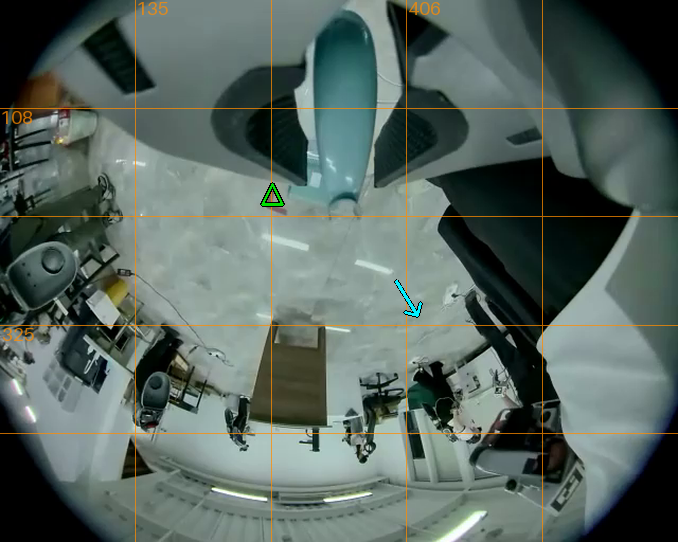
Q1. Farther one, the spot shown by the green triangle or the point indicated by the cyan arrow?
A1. point indicated by the cyan arrow

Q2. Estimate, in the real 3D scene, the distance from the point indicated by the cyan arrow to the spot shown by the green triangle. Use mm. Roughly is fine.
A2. 1459

